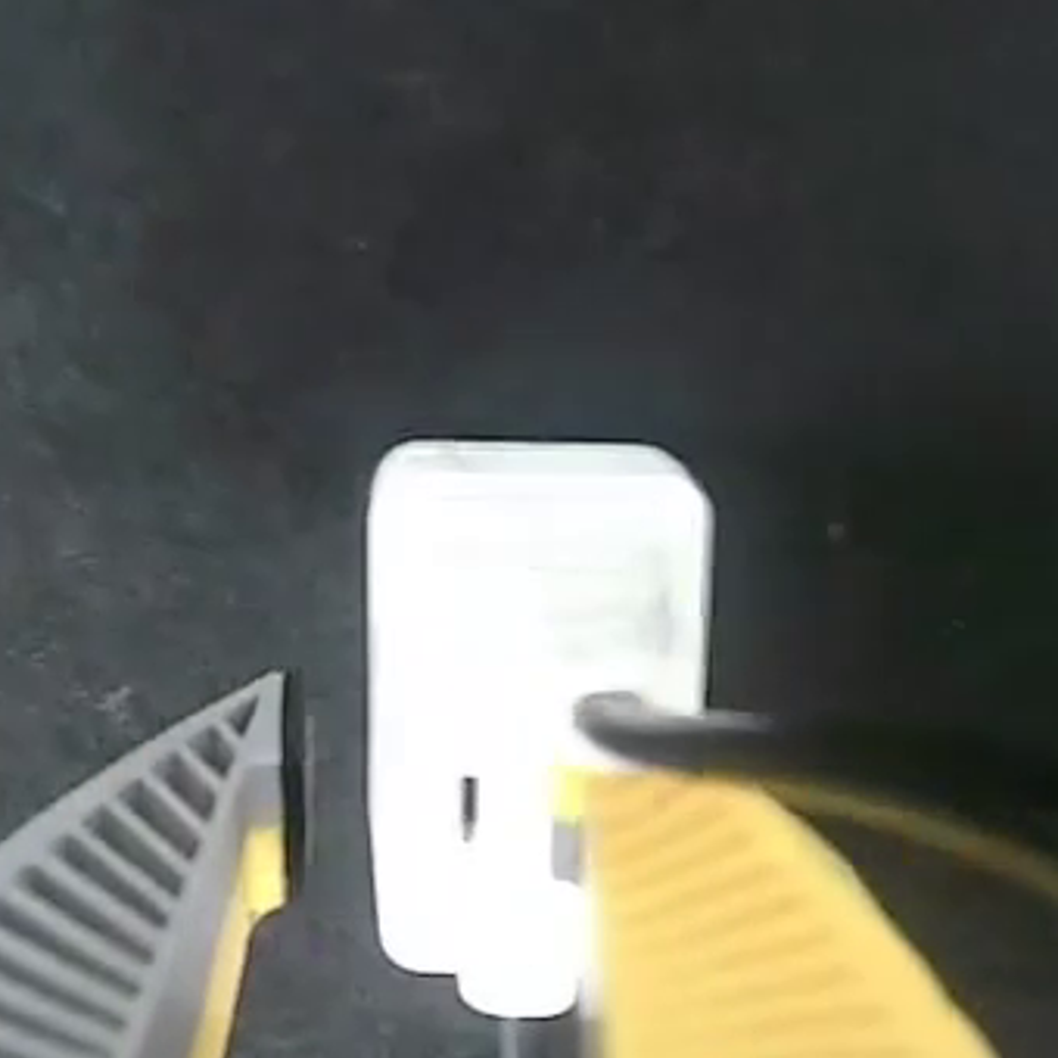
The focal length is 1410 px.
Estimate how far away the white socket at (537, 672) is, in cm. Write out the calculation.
True size ≈ 4.6 cm
Opposite edges: (531, 1016), (541, 444)
Size in the image = √((541 - 531)² + (1016 - 444)²) = 572 px
Distance = focal length × true size / size in the image = 1410 × 4.6 / 572 = 11.3 cm
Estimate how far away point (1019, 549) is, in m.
0.115
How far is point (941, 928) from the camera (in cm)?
12.5
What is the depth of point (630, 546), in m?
0.103
